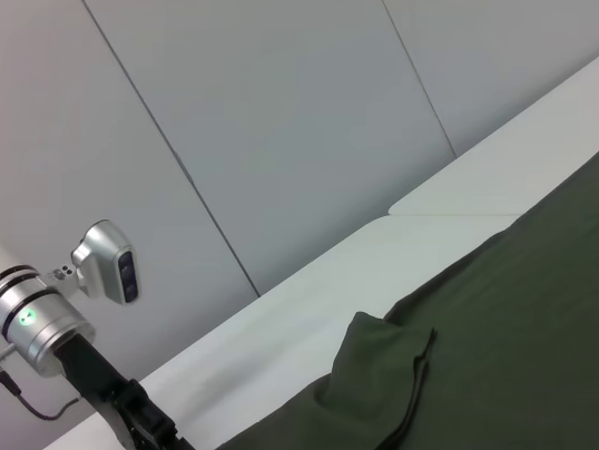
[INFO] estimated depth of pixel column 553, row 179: 75.1 cm
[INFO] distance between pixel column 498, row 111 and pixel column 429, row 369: 68.4 cm
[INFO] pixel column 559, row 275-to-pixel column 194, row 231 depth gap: 36.5 cm
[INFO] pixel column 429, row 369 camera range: 51.8 cm
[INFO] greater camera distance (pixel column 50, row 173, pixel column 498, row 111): Pixel column 498, row 111
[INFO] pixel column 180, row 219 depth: 90.9 cm
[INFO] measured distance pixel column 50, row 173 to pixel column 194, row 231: 19.5 cm
